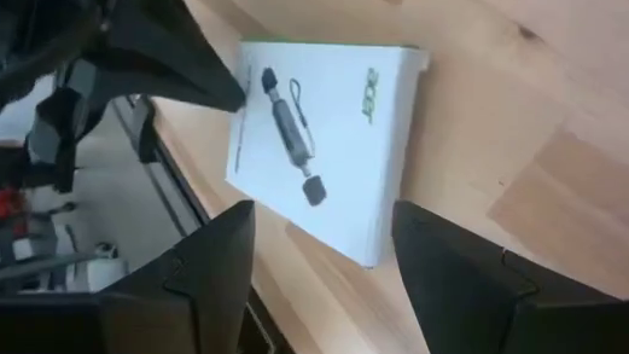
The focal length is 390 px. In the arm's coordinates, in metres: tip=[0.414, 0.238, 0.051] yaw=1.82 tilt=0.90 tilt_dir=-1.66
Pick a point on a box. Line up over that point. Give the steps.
Box: at (321, 145)
Where the gripper would land: (445, 185)
Error right in the picture ≈ -0.050 m
Error up in the picture ≈ 0.014 m
Picture right, in the arm's axes = (cos(yaw), sin(yaw)) = (cos(1.82), sin(1.82)) = (-0.247, 0.969)
Picture up, in the arm's axes = (-sin(yaw), cos(yaw)) = (-0.969, -0.247)
Move = error right × picture right + error up × picture up = -0.050 × (-0.247, 0.969) + 0.014 × (-0.969, -0.247) = (-0.001, -0.052) m
Goal = tip + move = (0.414, 0.238) + (-0.001, -0.052) = (0.413, 0.186) m
Distance to move = √((-0.001)² + (-0.052)²) = 0.052 m
Lined up before the move (within 0.02 m)? 0.052 ≥ 0.02, so no
